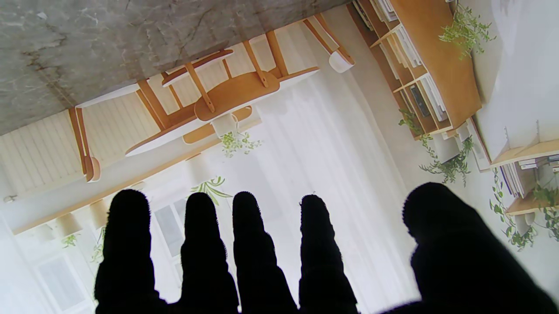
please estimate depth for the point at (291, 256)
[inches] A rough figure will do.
18 inches
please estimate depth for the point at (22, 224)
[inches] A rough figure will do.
16 inches
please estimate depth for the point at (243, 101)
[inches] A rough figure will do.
18 inches
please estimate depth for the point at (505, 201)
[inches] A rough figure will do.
24 inches
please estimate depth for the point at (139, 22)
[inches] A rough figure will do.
11 inches
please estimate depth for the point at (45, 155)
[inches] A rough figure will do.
17 inches
